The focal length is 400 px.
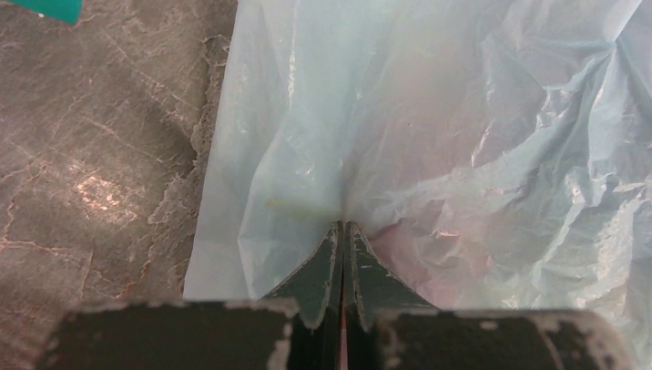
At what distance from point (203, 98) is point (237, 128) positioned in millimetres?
15

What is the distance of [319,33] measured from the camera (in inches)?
5.62

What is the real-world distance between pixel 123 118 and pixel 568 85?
170mm

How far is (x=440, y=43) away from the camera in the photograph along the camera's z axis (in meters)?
0.15

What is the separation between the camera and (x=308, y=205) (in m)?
0.15

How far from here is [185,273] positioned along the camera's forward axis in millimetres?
154

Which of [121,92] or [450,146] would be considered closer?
[121,92]

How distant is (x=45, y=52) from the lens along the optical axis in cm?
12.1

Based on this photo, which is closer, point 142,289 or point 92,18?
point 92,18

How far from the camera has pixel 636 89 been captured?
6.32 inches

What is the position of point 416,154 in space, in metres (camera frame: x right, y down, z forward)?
(0.036, -0.012, 0.155)

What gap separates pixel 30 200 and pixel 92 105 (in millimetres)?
36

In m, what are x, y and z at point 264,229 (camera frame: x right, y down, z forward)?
(-0.023, 0.017, 0.153)

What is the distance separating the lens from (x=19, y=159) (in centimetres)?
12.6

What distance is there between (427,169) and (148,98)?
0.10 m

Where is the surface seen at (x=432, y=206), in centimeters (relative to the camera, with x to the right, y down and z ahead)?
(4.4, 0.9, 15.9)

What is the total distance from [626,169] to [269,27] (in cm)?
16.1

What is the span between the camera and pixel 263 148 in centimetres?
14.8

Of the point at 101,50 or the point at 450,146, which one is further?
the point at 450,146

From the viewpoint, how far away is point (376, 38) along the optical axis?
0.486ft

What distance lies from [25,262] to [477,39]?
0.587 feet
